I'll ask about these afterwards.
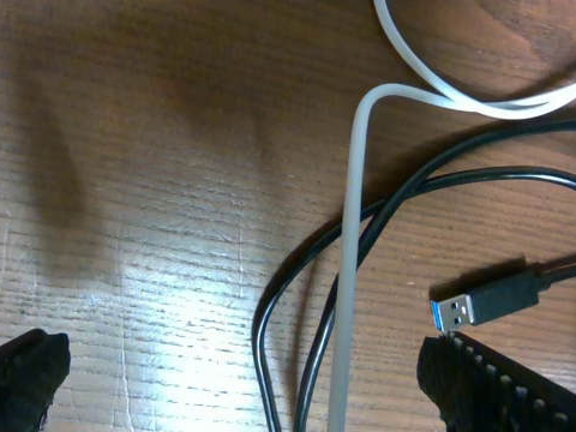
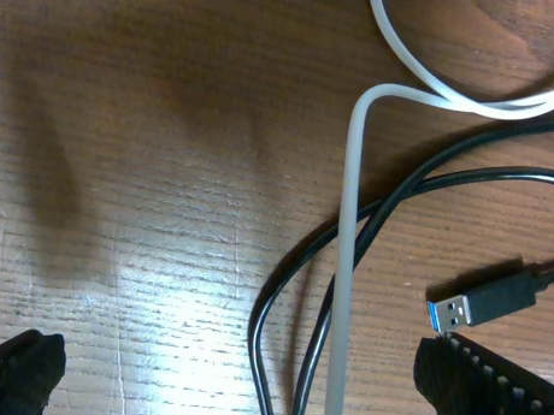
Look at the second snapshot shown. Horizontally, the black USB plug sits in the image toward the right.
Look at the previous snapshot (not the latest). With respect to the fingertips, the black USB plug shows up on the right side of the frame.
